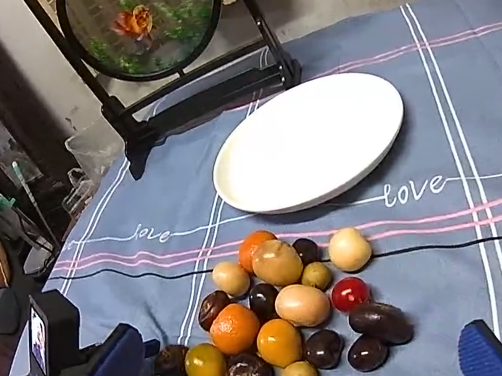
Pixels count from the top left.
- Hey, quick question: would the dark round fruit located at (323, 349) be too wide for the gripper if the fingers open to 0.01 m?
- Yes
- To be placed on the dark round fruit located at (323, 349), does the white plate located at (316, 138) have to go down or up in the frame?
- Down
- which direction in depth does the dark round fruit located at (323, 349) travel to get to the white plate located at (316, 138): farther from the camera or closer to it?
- Farther
